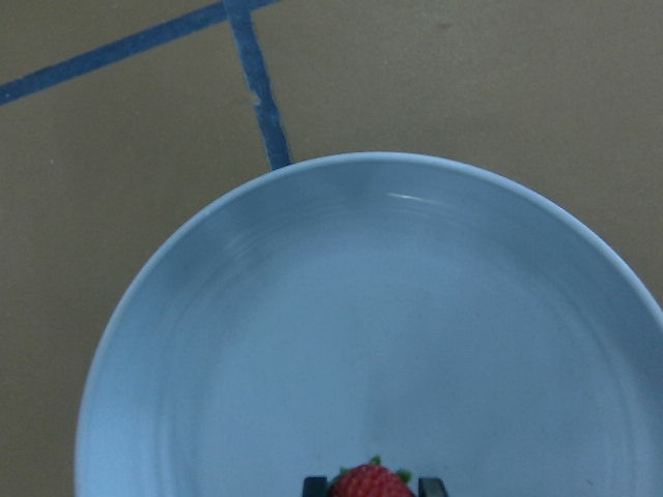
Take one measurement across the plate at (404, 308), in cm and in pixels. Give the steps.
Physical size ≈ 10.8 cm
Edges: (369, 152), (369, 457)
Size in pixels = 457 - 152 = 305 px
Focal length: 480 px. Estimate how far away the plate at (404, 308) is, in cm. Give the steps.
Distance = focal length · physical size / size in pixels = 480 · 10.8 / 305 = 17.0 cm
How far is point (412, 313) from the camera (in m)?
0.176
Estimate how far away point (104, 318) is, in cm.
19.9
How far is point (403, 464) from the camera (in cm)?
16.9
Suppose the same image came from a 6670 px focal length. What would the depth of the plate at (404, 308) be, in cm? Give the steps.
Distance = focal length · physical size / size in pixels = 6670 · 10.8 / 305 = 236.2 cm
